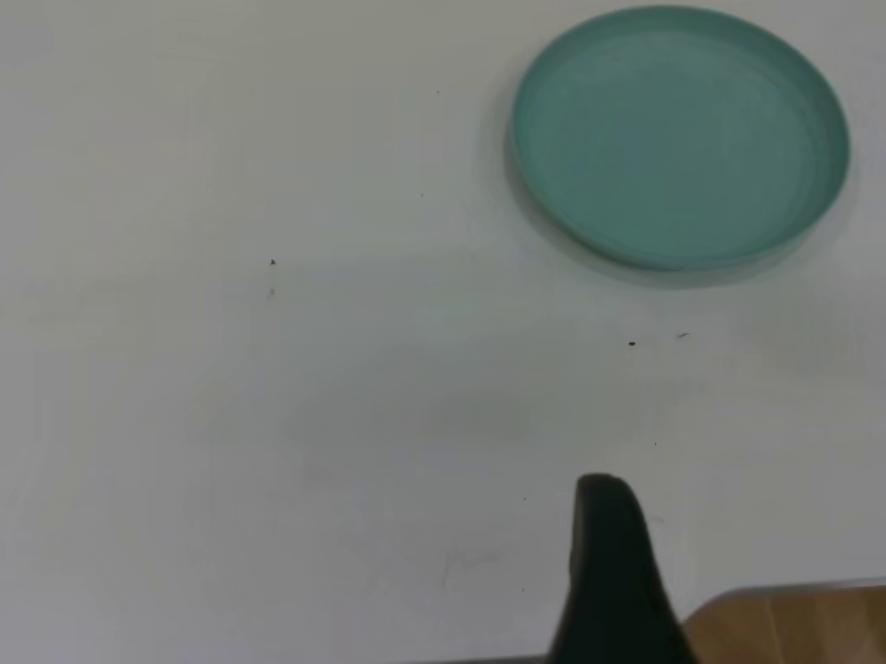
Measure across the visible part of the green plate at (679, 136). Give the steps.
Real size ≈ 20.1 cm
Edges: (508, 138), (849, 138)
Size in the image = 849 − 508 = 341 px
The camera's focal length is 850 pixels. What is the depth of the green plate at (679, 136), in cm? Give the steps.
Distance from the camera = focal length × real size / size in the image = 850 × 20.1 / 341 = 50.1 cm
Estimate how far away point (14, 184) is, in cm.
52.5
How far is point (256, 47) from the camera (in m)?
0.570
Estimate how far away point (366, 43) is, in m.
0.569
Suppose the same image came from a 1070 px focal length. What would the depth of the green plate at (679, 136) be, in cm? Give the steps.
Distance from the camera = focal length × real size / size in the image = 1070 × 20.1 / 341 = 63.1 cm
